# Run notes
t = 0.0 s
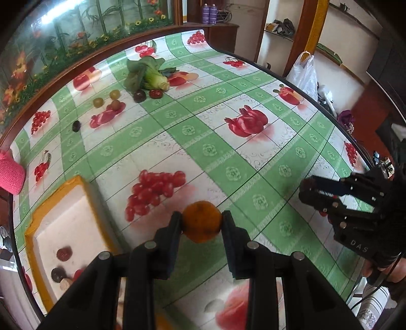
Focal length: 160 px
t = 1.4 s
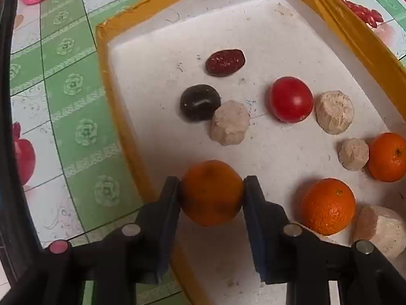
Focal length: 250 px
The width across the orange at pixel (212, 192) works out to 1 in.
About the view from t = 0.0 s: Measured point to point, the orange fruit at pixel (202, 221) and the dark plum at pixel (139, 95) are 11 in apart.
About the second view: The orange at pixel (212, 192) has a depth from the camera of 4 in.
